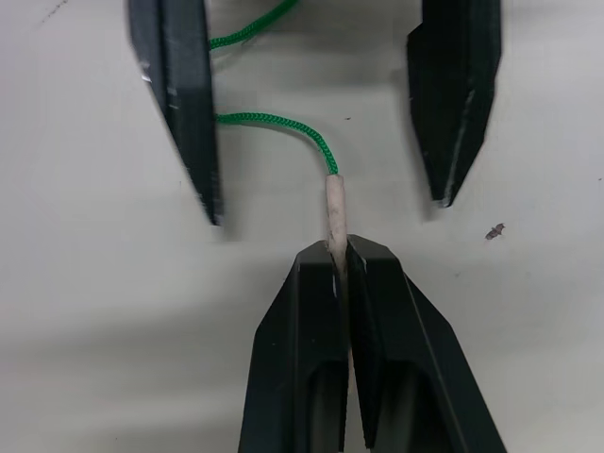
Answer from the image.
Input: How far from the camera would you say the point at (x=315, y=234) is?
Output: ~10.5 centimeters.
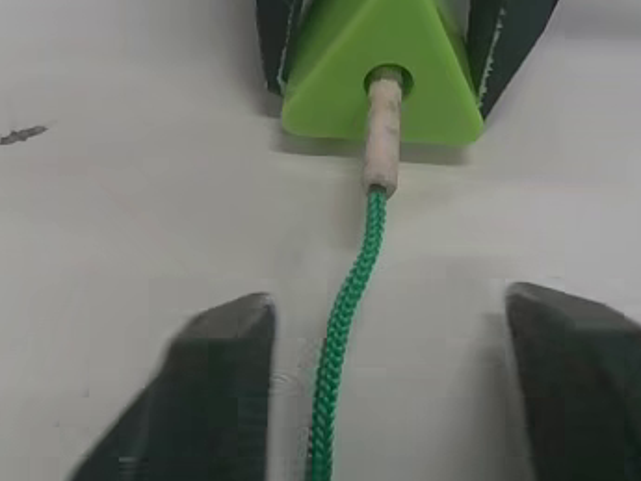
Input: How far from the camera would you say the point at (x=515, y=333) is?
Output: ~9.5 centimeters.
